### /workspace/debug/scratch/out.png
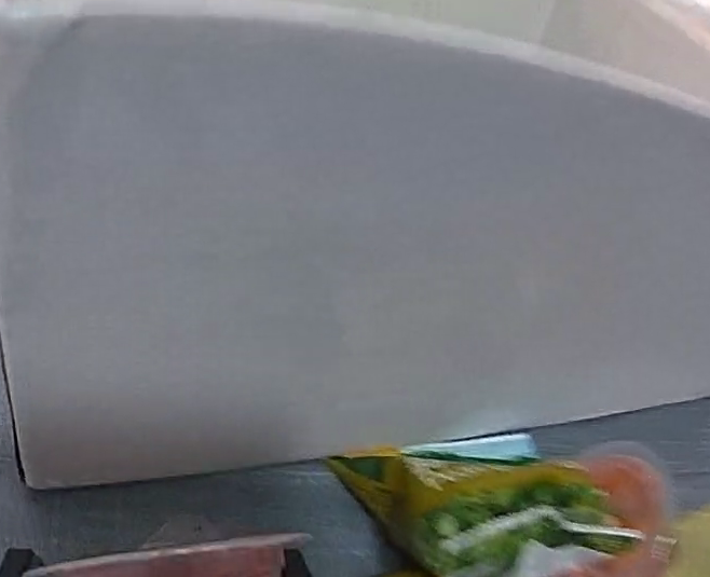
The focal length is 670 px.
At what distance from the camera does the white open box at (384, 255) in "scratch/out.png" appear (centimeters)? 13.0 centimeters
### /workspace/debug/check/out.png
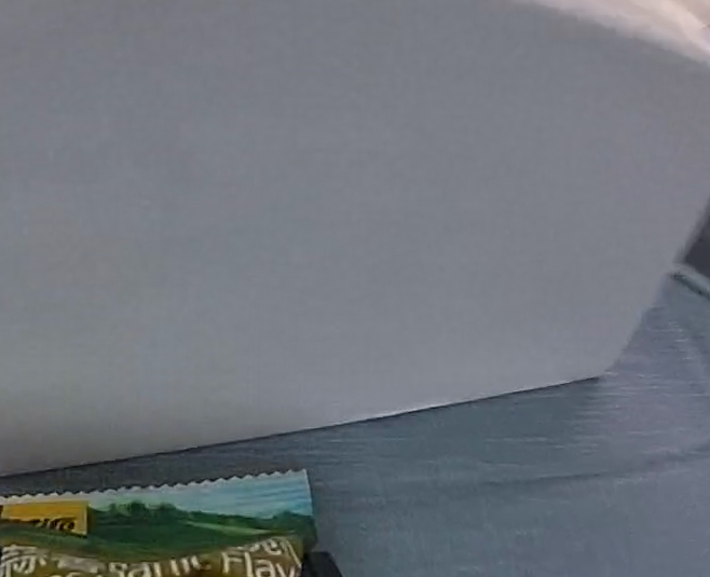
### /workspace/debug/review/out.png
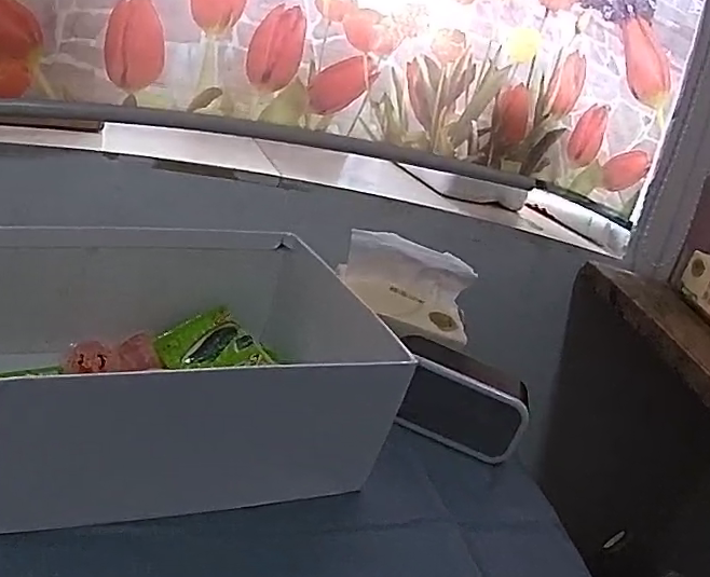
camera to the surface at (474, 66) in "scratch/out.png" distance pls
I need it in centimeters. 10.6 centimeters
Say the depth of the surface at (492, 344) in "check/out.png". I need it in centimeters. 17.9 centimeters
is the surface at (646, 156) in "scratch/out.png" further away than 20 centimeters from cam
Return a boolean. false
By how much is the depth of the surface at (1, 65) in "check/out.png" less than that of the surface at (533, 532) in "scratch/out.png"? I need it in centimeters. 7.3 centimeters
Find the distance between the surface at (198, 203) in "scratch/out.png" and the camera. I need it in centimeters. 10.5 centimeters
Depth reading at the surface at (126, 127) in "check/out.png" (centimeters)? 9.3 centimeters
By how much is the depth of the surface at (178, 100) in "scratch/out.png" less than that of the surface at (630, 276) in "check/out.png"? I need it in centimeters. 9.6 centimeters
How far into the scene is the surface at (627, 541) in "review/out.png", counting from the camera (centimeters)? 138.5 centimeters
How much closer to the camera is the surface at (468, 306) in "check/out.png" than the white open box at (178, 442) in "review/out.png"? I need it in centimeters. 21.3 centimeters
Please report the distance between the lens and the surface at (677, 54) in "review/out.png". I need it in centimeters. 85.5 centimeters
